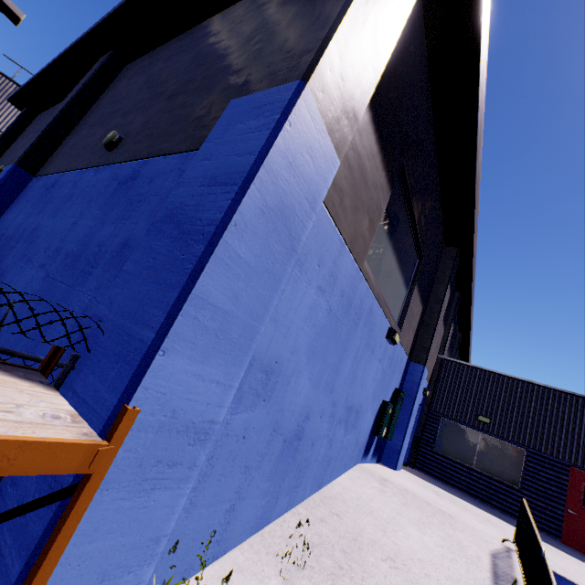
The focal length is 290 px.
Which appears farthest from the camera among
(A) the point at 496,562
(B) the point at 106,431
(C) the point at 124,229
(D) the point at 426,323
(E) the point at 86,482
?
(D) the point at 426,323

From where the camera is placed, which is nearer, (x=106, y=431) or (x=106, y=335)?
(x=106, y=431)

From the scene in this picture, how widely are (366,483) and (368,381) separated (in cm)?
224

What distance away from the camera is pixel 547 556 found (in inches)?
257

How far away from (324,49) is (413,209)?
558 centimetres

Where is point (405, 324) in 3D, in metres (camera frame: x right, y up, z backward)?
(3.46, -0.97, -8.97)

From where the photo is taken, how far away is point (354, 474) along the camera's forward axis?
6.93 metres

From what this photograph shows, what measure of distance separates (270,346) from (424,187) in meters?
6.80

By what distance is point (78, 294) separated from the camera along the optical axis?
12.6 ft

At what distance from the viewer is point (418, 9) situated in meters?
5.50

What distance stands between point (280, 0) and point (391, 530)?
9934 mm

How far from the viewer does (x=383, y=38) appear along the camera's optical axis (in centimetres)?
358

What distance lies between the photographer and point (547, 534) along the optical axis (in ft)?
32.9

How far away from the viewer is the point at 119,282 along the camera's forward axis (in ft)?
8.03

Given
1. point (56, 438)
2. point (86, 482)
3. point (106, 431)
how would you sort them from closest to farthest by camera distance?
point (56, 438) < point (86, 482) < point (106, 431)

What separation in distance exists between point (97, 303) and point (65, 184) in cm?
499

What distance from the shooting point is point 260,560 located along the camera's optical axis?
377 centimetres

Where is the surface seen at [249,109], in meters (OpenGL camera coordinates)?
(-0.41, 1.75, -2.80)

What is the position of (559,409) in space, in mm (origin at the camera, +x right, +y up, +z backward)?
(10312, -4530, -11281)

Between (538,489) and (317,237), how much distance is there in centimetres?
1335

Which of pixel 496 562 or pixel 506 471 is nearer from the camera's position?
pixel 496 562

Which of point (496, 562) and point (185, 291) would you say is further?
point (496, 562)

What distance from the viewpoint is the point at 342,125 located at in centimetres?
319
